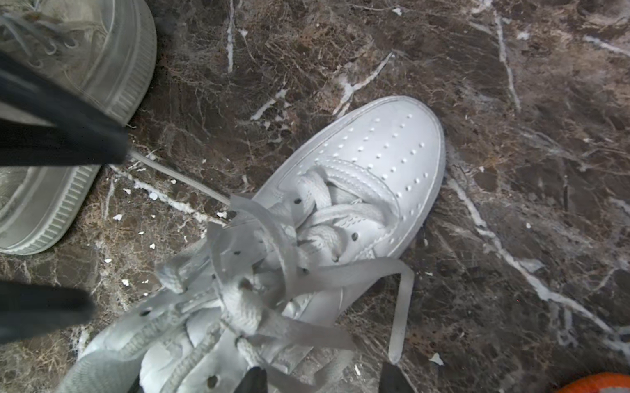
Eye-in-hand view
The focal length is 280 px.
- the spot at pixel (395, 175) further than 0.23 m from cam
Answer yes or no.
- no
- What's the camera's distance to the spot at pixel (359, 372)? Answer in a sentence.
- From where the picture was taken, the spot at pixel (359, 372) is about 0.171 m away.
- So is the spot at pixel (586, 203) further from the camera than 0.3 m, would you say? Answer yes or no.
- no
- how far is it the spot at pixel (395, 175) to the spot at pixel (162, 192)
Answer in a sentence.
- The 3D distance between the spot at pixel (395, 175) and the spot at pixel (162, 192) comes to 0.198 m.
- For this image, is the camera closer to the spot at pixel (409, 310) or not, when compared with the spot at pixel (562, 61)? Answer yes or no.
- yes
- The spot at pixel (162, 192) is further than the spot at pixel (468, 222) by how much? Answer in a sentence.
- The spot at pixel (162, 192) is farther from the camera than the spot at pixel (468, 222) by 0.053 m.
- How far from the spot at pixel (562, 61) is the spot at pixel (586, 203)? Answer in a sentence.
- As the crow flies, the spot at pixel (586, 203) to the spot at pixel (562, 61) is 0.103 m.
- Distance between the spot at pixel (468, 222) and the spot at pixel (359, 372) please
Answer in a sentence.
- The distance of the spot at pixel (468, 222) from the spot at pixel (359, 372) is about 0.119 m.
